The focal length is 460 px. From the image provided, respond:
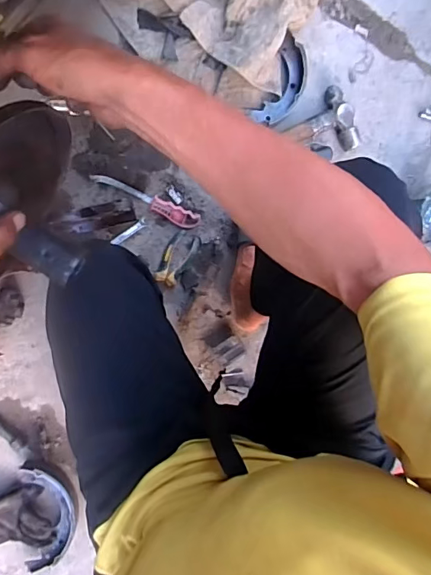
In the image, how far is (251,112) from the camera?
86.0 centimetres

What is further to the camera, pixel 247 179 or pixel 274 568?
pixel 247 179

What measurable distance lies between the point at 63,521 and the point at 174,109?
810mm

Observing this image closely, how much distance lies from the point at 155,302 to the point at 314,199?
0.40m

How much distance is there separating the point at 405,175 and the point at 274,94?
12.58 inches

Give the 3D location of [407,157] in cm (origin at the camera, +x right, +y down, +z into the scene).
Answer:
(39.5, -26.6, 95.5)

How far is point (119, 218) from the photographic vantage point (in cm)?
82.9

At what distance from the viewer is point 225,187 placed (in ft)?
1.21

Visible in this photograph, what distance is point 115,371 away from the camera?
65.4 cm

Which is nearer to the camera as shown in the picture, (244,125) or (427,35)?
(244,125)

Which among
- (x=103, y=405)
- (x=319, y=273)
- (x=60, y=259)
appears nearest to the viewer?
(x=319, y=273)

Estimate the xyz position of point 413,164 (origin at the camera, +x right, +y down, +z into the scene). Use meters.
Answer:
(0.409, -0.254, 0.960)

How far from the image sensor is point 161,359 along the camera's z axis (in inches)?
25.95

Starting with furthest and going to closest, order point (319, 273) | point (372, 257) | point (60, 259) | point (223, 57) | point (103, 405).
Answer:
point (223, 57), point (103, 405), point (60, 259), point (319, 273), point (372, 257)

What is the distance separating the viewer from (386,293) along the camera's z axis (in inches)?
12.85

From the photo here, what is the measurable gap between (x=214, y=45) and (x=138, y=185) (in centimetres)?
29.2

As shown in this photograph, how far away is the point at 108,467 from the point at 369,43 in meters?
0.92

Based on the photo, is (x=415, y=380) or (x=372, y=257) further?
(x=372, y=257)

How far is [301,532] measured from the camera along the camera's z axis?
30.1 cm

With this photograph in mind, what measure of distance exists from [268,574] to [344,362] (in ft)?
0.75

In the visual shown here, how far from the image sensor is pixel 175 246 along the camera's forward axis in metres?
0.89

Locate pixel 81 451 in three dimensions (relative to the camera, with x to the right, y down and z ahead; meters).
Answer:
(-0.185, 0.228, 0.639)

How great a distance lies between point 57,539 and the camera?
0.86m
